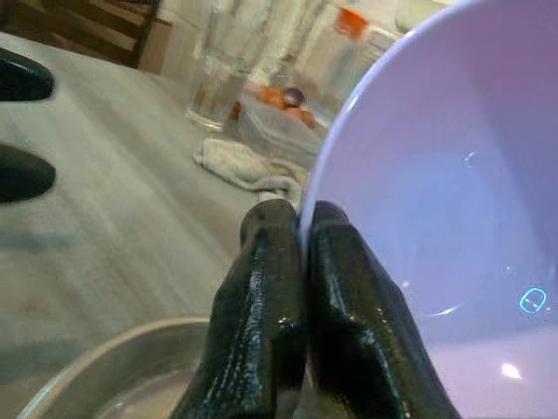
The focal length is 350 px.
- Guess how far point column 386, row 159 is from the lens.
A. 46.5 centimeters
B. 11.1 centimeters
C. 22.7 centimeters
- B
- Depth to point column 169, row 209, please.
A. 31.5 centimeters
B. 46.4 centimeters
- A
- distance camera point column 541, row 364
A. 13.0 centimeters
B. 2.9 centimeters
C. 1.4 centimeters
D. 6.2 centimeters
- A
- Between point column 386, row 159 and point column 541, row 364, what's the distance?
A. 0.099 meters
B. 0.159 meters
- A
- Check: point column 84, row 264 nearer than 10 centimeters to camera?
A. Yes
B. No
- B
